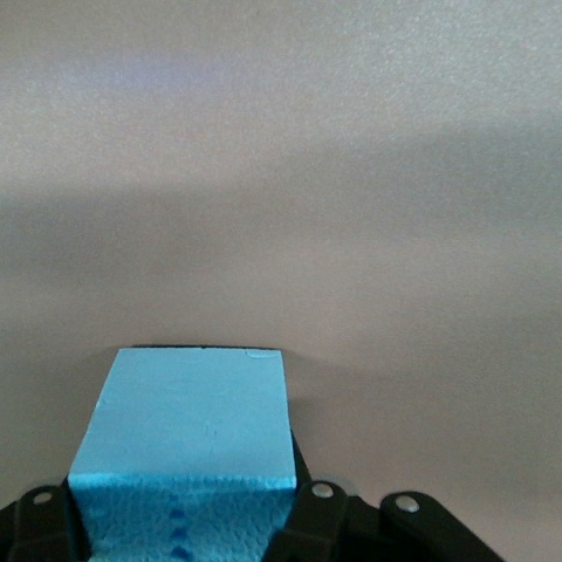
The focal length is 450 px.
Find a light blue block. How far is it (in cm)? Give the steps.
Pixel: (182, 474)
Opposite edges: (77, 454), (292, 454)
Apparent span = 292 - 77 = 215 px
Physical span ≈ 5.5 cm
Distance = focal length × physical span / apparent span = 450 × 5.5 / 215 = 11.5 cm
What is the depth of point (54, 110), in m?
0.150
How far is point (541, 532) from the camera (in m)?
0.188
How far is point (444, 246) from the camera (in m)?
0.154
